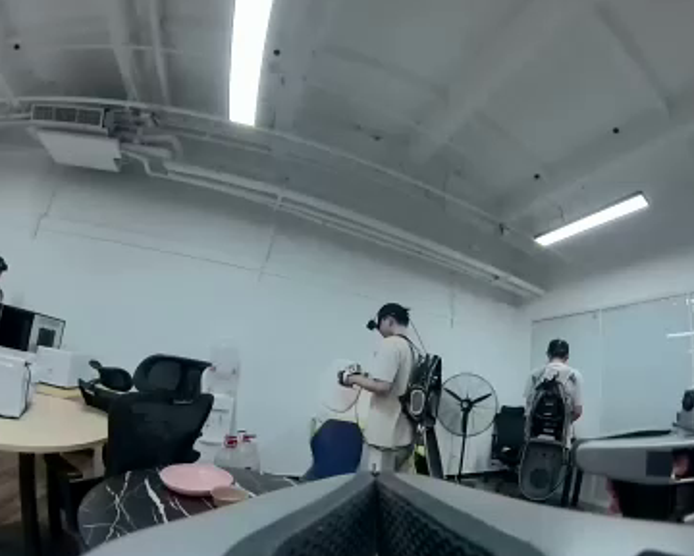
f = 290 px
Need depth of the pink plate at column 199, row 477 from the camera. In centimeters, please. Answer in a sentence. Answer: The camera is separated from the pink plate at column 199, row 477 by 82.7 centimeters.
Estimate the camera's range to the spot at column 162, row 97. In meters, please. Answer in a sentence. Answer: Along the camera's viewing axis, the spot at column 162, row 97 is 2.442 meters out.
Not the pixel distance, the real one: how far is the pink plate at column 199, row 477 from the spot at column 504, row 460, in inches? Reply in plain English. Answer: Straight-line distance, the pink plate at column 199, row 477 to the spot at column 504, row 460: 144.4 inches.
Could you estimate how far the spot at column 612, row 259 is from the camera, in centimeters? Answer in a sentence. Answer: The z-distance from the camera to the spot at column 612, row 259 is 294.2 centimeters.
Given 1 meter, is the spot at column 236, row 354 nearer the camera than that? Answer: no
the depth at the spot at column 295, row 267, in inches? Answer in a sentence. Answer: The distance from the camera to the spot at column 295, row 267 is 125.1 inches.
